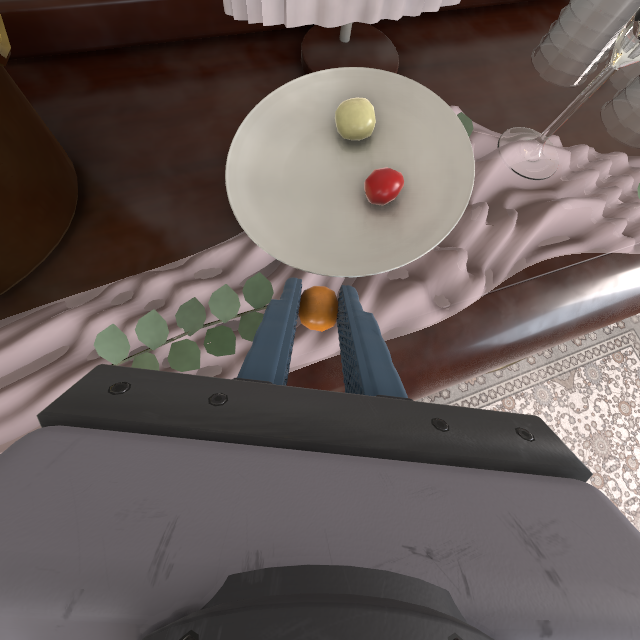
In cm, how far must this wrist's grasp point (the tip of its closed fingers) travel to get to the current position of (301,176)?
11.3

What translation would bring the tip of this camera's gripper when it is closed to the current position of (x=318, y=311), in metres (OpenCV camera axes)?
(-0.001, 0.011, -0.016)

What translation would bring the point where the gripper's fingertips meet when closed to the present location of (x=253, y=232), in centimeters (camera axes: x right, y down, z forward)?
(-5.2, -5.1, 1.0)

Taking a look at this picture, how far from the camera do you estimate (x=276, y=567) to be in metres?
0.039

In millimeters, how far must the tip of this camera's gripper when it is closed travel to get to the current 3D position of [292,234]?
59

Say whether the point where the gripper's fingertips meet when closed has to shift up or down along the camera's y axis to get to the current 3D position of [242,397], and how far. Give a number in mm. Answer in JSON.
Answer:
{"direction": "down", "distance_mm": 37}

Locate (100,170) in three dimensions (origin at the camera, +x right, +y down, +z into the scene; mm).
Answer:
(-209, -142, 265)

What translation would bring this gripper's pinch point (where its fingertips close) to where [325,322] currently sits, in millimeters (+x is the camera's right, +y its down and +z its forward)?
(4, 19, -12)

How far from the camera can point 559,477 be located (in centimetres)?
6.6

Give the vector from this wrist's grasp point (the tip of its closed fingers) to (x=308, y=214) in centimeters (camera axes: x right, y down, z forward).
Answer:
(-0.9, -7.1, 2.4)

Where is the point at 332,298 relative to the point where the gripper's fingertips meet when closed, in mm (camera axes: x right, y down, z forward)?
(9, 2, -10)

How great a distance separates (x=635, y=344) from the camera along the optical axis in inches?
54.65

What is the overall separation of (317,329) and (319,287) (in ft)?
0.099

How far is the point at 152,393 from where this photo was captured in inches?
2.71

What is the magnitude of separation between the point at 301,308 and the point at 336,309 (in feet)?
0.082

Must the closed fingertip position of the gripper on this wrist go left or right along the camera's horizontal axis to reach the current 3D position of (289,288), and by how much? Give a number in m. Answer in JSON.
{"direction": "left", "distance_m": 0.019}

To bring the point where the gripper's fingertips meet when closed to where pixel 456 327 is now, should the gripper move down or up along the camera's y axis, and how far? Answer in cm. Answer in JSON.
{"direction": "down", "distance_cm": 2.4}

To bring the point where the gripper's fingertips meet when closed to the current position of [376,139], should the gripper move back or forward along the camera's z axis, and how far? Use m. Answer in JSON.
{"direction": "forward", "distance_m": 0.037}

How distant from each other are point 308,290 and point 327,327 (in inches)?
1.17

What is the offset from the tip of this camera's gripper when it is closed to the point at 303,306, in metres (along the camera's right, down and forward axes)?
(-0.011, 0.008, -0.013)
